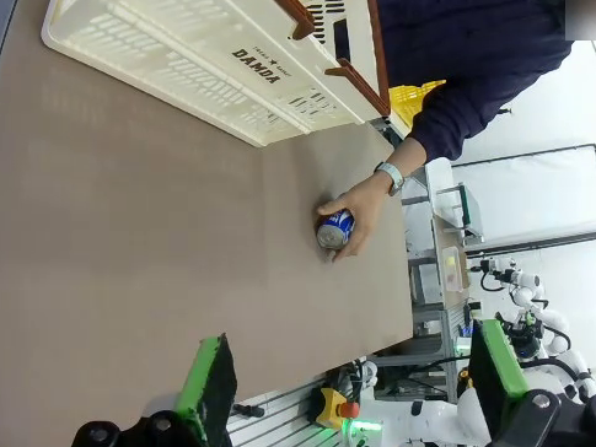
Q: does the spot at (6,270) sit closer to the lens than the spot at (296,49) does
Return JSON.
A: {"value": true}
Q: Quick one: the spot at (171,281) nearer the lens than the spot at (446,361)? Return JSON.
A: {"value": true}
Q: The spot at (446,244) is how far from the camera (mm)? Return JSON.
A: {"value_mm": 2790}
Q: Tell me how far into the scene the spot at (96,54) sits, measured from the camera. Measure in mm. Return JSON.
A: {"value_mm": 369}
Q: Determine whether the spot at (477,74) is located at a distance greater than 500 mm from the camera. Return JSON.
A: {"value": true}
